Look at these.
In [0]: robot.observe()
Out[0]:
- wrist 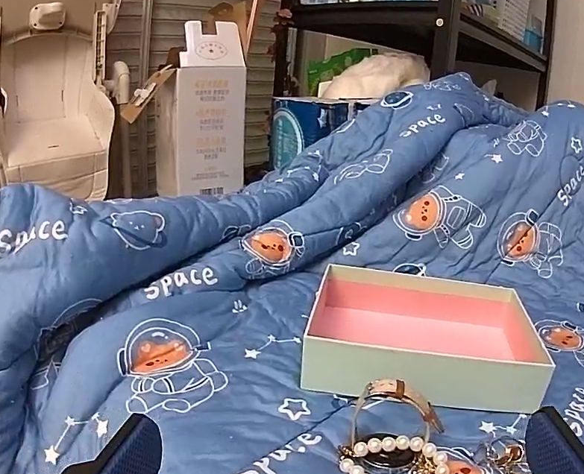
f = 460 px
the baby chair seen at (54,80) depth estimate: 124.8 cm
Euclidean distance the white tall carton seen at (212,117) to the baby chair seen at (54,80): 87.0 cm
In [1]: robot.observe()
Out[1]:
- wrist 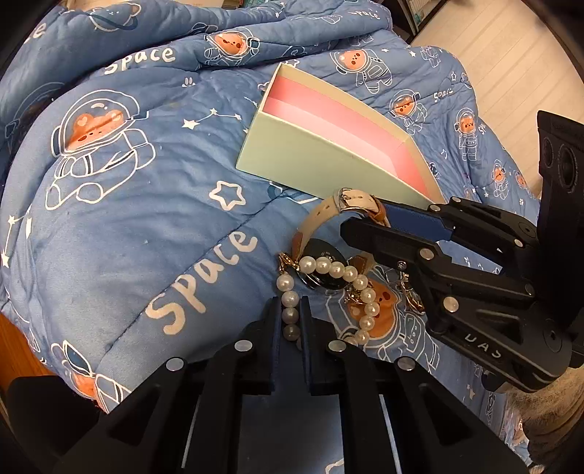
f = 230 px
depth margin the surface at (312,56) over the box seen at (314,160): 11.6 cm
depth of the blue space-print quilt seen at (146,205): 10.2 cm
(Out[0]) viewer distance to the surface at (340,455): 28.1 cm
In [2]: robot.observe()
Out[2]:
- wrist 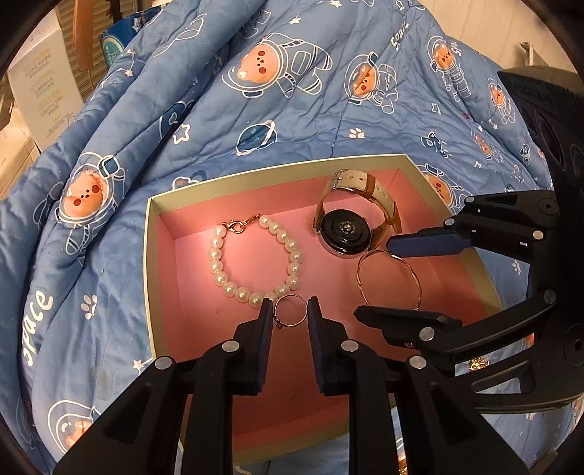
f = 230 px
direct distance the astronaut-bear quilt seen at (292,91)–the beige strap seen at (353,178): 15.1 cm
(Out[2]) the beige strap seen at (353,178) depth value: 12.4 cm
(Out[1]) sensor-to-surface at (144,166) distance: 10.8 cm
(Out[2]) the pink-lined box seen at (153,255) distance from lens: 10.8 cm
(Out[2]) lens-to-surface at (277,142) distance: 22.0 cm
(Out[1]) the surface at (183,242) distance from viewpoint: 10.6 cm
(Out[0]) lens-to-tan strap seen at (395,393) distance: 27.2 cm
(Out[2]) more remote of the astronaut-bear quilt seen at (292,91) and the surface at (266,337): The astronaut-bear quilt seen at (292,91)
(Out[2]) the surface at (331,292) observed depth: 14.9 cm
